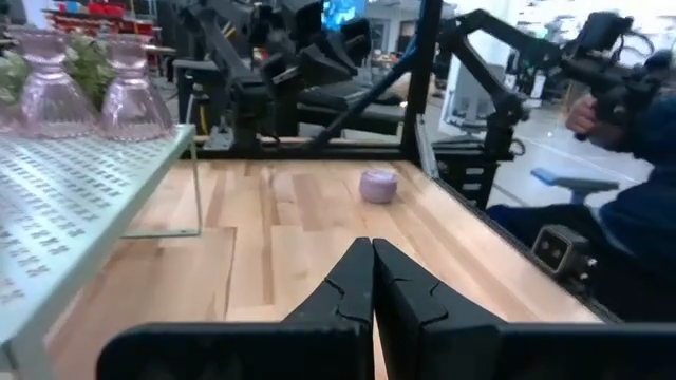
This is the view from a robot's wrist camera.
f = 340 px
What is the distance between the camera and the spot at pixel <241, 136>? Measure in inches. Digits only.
27.2
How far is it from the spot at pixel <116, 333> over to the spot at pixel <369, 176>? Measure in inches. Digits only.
15.4
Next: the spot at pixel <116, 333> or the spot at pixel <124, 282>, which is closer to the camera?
spot at pixel <116, 333>
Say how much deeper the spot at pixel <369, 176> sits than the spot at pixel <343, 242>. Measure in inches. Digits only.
4.2
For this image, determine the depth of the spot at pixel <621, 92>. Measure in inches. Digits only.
20.6
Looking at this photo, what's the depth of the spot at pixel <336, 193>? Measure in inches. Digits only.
23.7
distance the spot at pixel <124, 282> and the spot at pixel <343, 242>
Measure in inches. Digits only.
10.1
